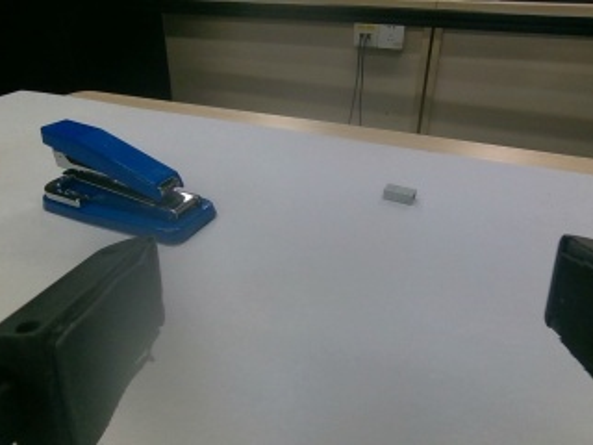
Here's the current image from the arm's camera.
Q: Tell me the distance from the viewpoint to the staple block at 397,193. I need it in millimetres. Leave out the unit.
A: 314
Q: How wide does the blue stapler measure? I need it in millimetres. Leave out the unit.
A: 58
